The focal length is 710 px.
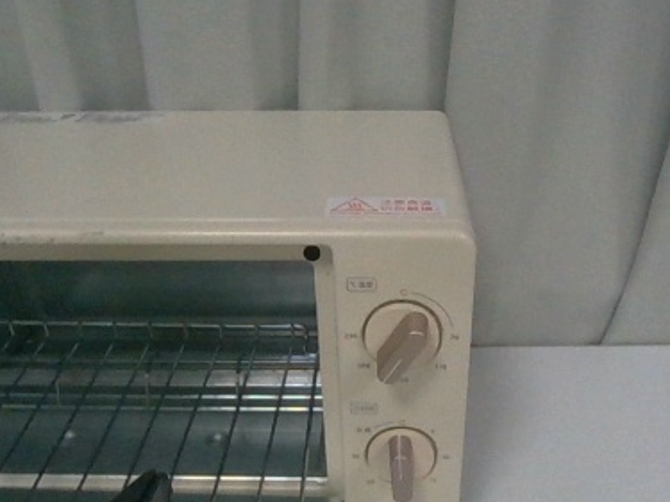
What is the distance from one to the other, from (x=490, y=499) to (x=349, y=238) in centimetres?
22.3

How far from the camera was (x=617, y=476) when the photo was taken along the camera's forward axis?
1.477 ft

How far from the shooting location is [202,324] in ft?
1.734

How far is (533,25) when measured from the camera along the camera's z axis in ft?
1.472

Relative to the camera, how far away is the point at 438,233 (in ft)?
1.008

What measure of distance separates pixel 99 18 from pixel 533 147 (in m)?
0.298

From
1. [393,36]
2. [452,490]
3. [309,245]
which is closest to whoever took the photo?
[309,245]

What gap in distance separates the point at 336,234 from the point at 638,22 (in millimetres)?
277

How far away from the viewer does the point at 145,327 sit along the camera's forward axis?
0.531 metres

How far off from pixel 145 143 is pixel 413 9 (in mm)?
186

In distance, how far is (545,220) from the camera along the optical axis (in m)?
0.524

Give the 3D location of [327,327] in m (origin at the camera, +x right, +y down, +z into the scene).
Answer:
(-0.003, 0.036, 0.331)

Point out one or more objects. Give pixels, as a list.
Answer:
- oven [158,183]

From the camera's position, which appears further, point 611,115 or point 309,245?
point 611,115

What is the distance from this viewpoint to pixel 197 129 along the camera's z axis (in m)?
0.453

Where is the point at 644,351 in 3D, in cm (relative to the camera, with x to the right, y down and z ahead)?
(25.9, 8.3, 57.6)

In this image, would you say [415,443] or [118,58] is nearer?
[415,443]

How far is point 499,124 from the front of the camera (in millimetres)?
482
